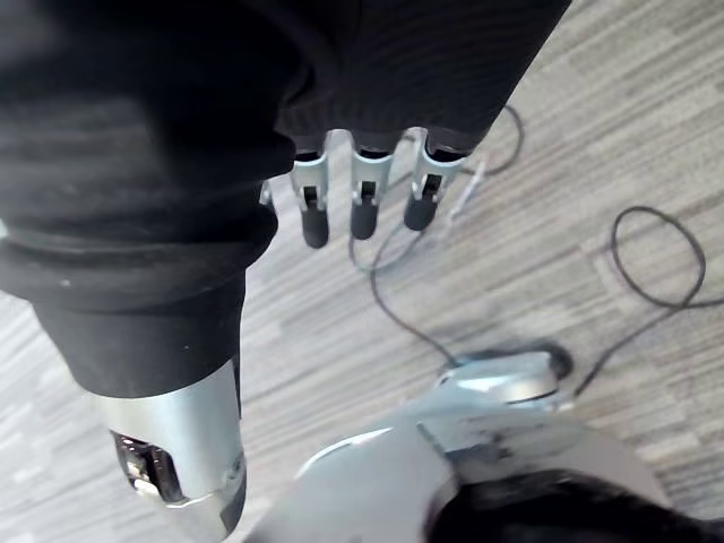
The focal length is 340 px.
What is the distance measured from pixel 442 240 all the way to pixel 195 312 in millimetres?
535

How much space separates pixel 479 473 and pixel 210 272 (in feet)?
0.59

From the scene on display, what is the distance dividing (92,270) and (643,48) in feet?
2.24

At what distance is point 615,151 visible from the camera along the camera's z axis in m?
0.47

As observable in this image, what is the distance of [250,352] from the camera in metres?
0.72

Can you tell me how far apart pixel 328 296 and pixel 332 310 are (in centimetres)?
2.7

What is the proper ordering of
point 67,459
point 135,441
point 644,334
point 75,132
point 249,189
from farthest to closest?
point 67,459 > point 644,334 > point 135,441 > point 249,189 > point 75,132

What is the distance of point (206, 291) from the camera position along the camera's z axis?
0.215ft

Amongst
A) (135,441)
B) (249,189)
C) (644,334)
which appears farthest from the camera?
(644,334)

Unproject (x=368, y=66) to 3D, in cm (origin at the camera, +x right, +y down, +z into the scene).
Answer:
(0.4, -5.0, 7.8)

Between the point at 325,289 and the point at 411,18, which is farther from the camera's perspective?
the point at 325,289

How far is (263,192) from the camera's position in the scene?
2.80 inches

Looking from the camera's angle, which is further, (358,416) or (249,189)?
(358,416)

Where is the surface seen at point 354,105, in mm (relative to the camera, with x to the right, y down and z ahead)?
(1, -49, 94)

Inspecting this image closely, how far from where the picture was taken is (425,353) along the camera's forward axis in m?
0.57

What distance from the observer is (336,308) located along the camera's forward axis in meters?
0.64

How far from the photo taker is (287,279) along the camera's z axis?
0.69m

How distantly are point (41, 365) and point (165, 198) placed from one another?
4.664 feet

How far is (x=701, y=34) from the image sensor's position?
0.43 metres

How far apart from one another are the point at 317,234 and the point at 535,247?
0.41 meters

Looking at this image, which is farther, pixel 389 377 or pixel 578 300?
pixel 389 377

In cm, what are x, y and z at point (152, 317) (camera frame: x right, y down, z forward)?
(-3.7, 0.6, 6.4)

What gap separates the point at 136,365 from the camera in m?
0.07
